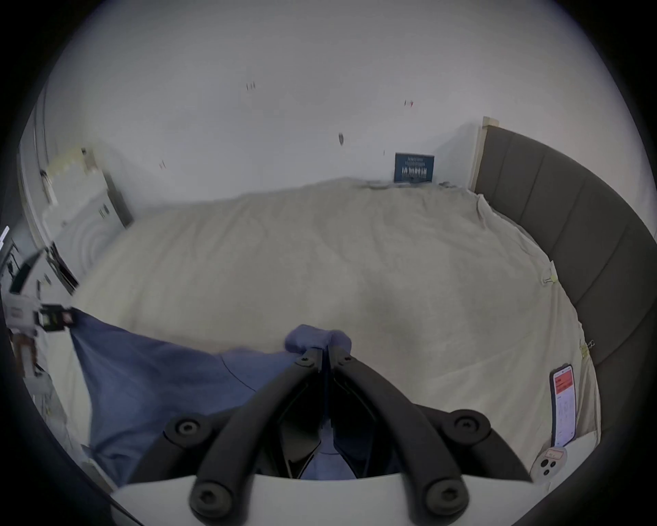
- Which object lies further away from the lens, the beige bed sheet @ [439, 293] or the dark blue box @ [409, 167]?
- The dark blue box
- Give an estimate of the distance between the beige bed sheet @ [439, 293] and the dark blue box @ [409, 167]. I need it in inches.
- ~25.0 inches
